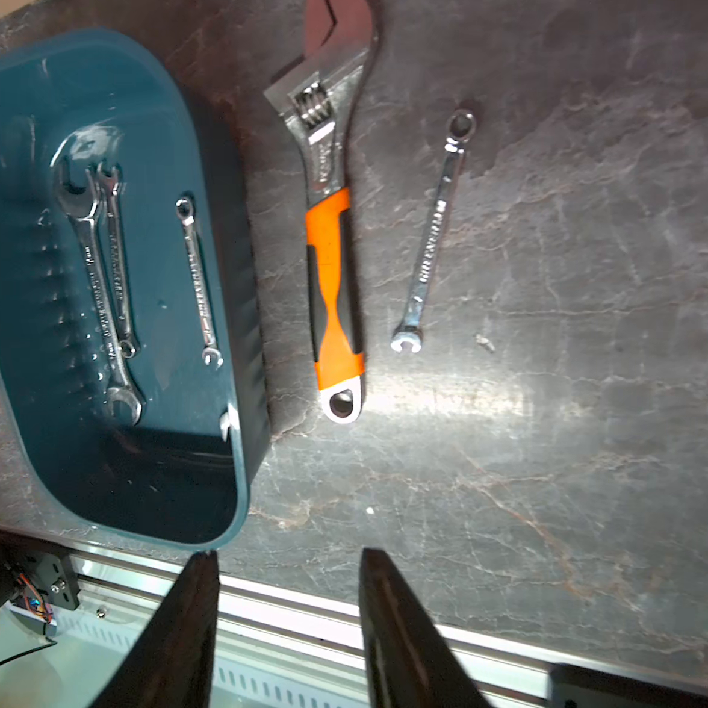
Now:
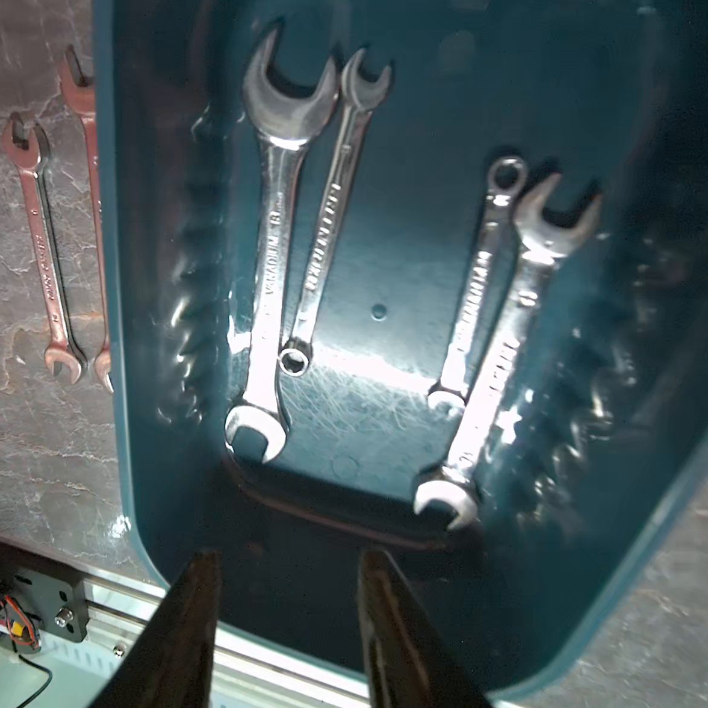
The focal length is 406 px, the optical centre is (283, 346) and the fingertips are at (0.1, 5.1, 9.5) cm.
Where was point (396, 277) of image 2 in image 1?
[161, 280]
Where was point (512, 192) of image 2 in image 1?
[189, 216]
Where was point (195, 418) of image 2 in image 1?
[81, 399]
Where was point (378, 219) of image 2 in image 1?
[141, 250]
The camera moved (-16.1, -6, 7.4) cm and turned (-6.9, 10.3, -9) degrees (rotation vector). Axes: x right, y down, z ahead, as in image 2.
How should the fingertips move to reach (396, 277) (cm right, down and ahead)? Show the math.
In image 1: (161, 280)
Lens distortion: small
Corrected for the turn = (161, 280) rotated by (6.9, -10.3, 9) degrees = (88, 195)
Shift in x = 88 - 396 = -308 px
Pixels from centre = 88 - 283 = -195 px
Depth = (focal length * move right - pixels from centre * move ahead) / shift = (406 * (-16.1) - (-195) * 7.4) / (-308) = (-6536.6 - (-1443)) / (-308) = -5093.6 / (-308) = 16.5 cm
Right of the camera = (x - centre x) * depth / focal length = (396 - 283) * 16.5 / 406 = 4.6 cm
Down from the camera = (y - centre y) * depth / focal length = (277 - 346) * 16.5 / 406 = -2.8 cm
Offset = (right, down, depth) - fingertips = (4.6, -2.8, 16.5) - (0.1, 5.1, 9.5) = (4.5, -7.9, 7.0) cm
Would closing now pinch that exact spot? no
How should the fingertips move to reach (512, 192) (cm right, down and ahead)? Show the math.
In image 1: (189, 216)
Lens distortion: small
Corrected for the turn = (189, 216) rotated by (6.9, -10.3, 9) degrees = (130, 129)
Shift in x = 130 - 512 = -382 px
Pixels from centre = 130 - 283 = -153 px
Depth = (focal length * move right - pixels from centre * move ahead) / shift = (406 * (-16.1) - (-153) * 7.4) / (-382) = (-6536.6 - (-1132.2)) / (-382) = -5404.4 / (-382) = 14.1 cm
Right of the camera: about 7.9 cm
Down from the camera: about -5.0 cm
Offset = (right, down, depth) - fingertips = (7.9, -5.0, 14.1) - (0.1, 5.1, 9.5) = (7.8, -10.1, 4.6) cm
Would closing now pinch that exact spot? no
